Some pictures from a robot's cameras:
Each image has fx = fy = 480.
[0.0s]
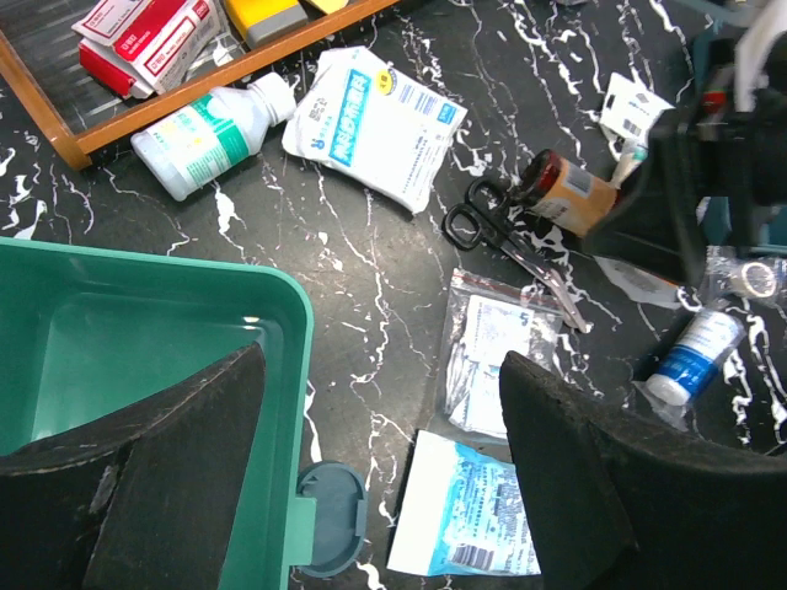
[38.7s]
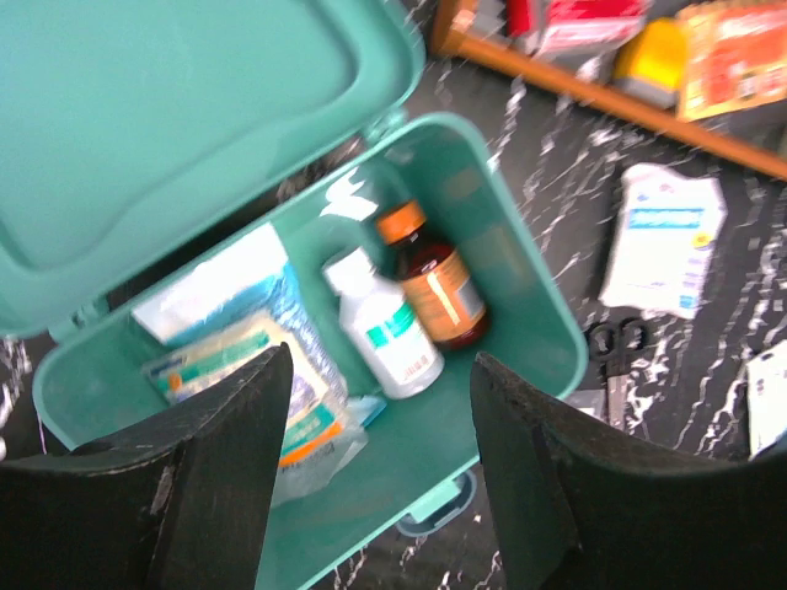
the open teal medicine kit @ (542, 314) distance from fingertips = 5.5 inches
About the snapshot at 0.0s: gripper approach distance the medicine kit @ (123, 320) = 3.9 inches
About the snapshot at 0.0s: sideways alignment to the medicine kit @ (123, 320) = 6.4 inches left
